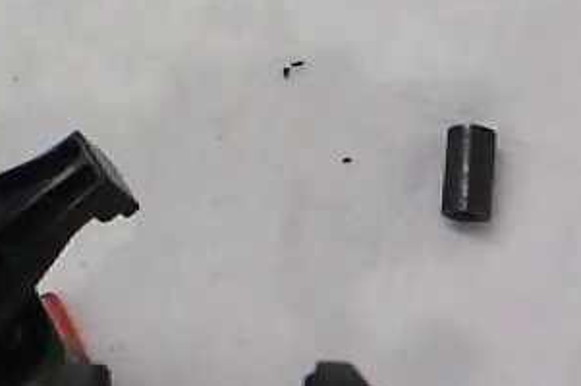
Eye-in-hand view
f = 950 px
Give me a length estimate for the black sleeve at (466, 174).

3.5 centimetres.

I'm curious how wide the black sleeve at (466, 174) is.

1.8 centimetres.

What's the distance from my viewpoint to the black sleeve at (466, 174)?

33.6 centimetres.

